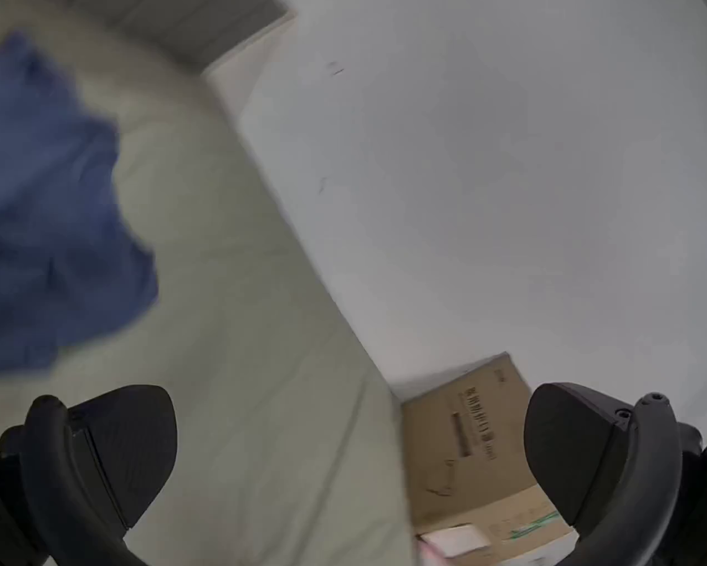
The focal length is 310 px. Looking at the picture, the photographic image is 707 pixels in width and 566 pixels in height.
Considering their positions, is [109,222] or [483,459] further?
[483,459]

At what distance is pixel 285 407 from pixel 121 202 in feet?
1.47

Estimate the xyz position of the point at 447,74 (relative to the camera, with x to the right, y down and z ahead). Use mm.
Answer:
(317, -675, 850)

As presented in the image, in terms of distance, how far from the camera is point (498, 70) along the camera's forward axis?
2.706 feet

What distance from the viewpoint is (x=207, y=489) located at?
31.6cm

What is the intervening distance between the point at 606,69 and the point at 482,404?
136.5 cm

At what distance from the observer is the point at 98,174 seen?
33.8cm

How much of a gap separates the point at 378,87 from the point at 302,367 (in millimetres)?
866

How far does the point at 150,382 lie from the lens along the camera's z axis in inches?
12.78

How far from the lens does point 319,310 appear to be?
3.152 ft

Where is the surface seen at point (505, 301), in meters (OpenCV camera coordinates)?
(0.571, 0.083, 1.110)

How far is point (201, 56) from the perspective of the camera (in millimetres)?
756

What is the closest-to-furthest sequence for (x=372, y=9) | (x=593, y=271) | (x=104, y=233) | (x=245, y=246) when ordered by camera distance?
(x=104, y=233) < (x=245, y=246) < (x=372, y=9) < (x=593, y=271)

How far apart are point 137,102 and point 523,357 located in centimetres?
151.6

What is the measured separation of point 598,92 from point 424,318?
1.11 metres

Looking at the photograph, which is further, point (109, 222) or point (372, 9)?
point (372, 9)

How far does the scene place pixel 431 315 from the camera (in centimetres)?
114.7

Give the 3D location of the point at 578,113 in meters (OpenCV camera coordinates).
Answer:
(0.825, -0.582, 0.838)

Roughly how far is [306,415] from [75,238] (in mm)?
515

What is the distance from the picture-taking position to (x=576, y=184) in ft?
3.06

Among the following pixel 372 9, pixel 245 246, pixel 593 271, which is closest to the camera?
pixel 245 246

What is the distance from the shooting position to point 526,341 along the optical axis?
116.3 cm
